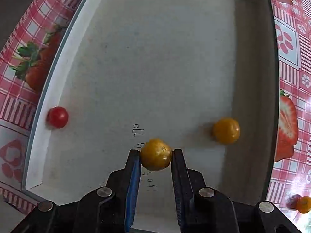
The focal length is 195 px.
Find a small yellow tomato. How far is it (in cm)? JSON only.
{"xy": [156, 154], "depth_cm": 11.3}
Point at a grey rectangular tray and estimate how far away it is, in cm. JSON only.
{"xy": [255, 67], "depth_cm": 19.9}
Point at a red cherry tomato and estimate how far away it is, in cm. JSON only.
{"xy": [58, 117], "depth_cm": 16.0}
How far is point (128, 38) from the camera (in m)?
0.197
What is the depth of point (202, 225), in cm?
6.2
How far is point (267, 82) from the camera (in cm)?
17.8
